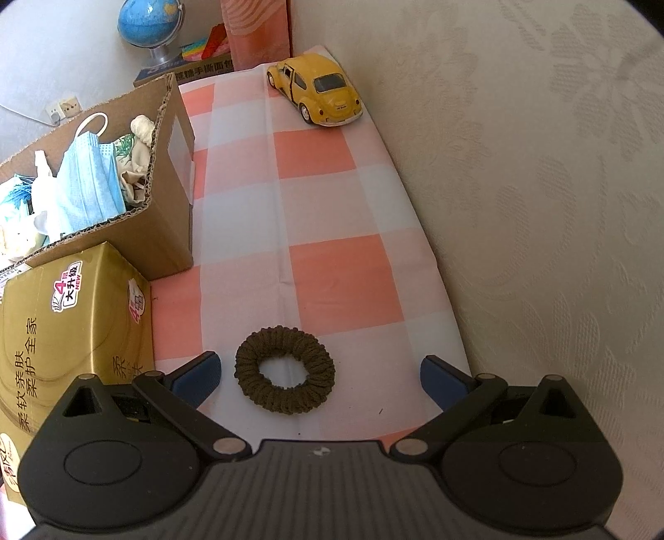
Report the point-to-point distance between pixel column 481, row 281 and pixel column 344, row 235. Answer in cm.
8.5 cm

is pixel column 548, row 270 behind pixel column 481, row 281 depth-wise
no

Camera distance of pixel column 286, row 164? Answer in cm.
21.3 cm

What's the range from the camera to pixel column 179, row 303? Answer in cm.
17.0 cm

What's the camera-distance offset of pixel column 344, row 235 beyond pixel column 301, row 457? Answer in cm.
13.0 cm

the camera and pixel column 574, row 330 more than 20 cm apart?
no

